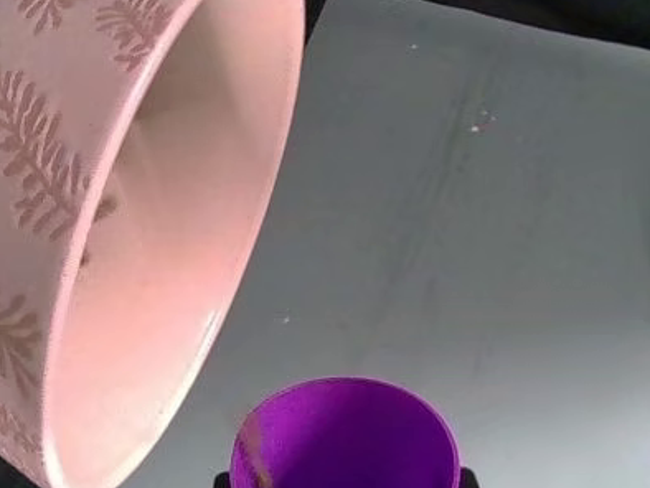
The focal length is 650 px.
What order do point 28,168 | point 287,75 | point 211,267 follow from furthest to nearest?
point 211,267
point 287,75
point 28,168

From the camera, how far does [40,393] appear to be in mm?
99

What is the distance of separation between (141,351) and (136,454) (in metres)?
0.036

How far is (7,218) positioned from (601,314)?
80.4 centimetres

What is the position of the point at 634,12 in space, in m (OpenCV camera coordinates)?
(0.380, -0.285, 0.814)

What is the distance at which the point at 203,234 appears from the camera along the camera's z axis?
21.3cm

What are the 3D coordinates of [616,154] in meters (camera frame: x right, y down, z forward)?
(0.376, -0.116, 0.856)

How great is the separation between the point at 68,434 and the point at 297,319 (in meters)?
0.642

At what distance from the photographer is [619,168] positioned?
2.790 feet

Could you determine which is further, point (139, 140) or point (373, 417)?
point (139, 140)

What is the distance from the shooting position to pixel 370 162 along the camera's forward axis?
0.848m

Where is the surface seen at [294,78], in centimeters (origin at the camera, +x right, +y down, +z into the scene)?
(-0.9, -4.9, 19.4)

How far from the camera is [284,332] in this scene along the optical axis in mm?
786

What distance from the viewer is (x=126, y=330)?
19.3 cm

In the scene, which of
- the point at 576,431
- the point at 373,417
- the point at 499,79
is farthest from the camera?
the point at 499,79

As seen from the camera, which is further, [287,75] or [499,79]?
[499,79]

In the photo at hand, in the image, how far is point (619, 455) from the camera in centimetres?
75.3

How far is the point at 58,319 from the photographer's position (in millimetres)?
94

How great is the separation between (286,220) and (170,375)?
637mm

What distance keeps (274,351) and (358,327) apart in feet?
0.347

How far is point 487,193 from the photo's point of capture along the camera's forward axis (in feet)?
2.748

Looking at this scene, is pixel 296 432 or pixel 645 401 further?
pixel 645 401

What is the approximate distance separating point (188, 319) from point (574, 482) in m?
0.679
